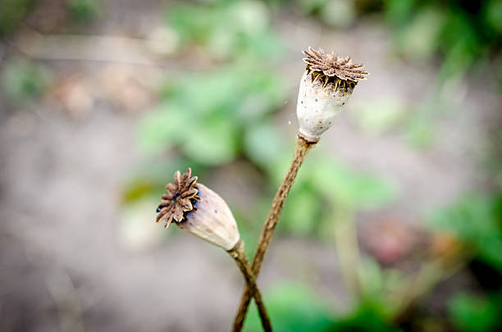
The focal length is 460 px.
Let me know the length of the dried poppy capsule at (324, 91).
I'd say 0.019 m.
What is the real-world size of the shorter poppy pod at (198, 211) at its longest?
0.021 m, roughly.
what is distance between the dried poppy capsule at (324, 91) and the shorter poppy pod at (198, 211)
About 0.039 m.
